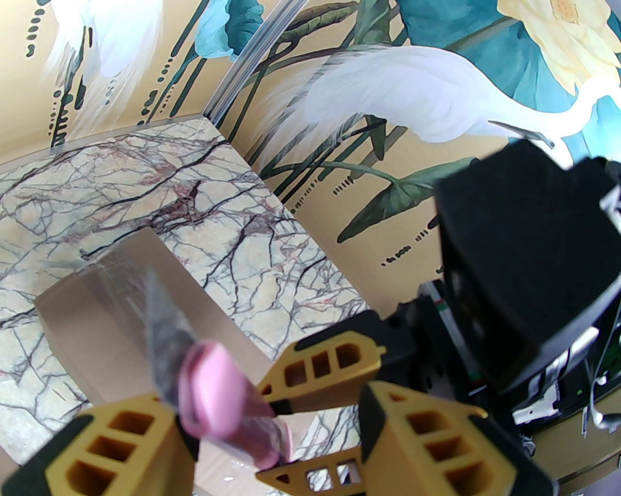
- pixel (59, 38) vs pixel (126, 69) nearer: pixel (59, 38)
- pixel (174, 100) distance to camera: 61.9 cm
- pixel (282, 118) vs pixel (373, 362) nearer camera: pixel (373, 362)
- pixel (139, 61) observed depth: 44.4 cm
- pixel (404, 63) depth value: 50.8 cm
